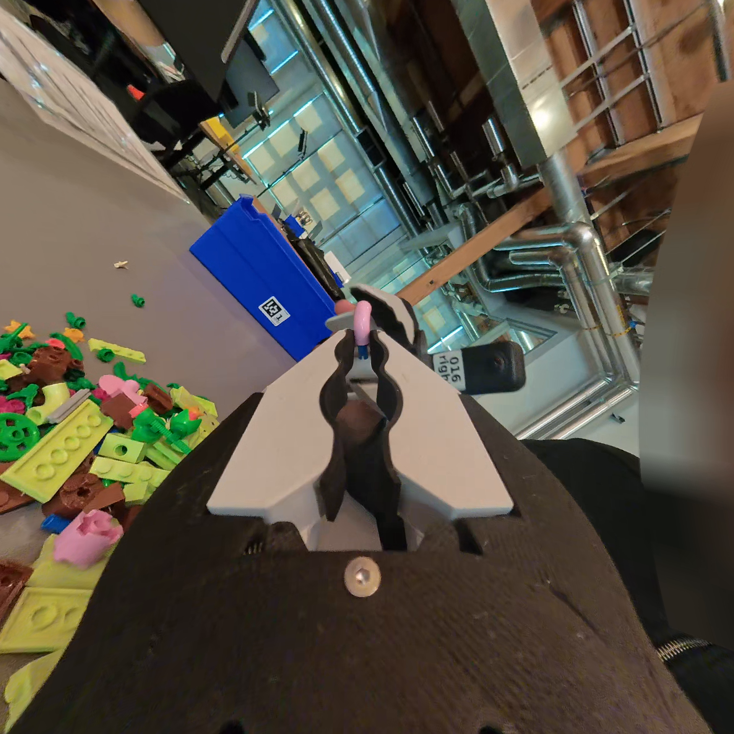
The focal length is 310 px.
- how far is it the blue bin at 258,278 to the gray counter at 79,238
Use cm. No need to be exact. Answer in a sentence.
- The 3D distance between the blue bin at 258,278 and the gray counter at 79,238 comes to 23 cm.
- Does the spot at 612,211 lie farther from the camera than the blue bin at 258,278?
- yes
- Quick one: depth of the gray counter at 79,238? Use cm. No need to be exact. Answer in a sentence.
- In camera coordinates, the gray counter at 79,238 has a depth of 23 cm.
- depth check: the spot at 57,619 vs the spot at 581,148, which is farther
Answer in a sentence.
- Between the spot at 57,619 and the spot at 581,148, the object deeper in the scene is the spot at 581,148.
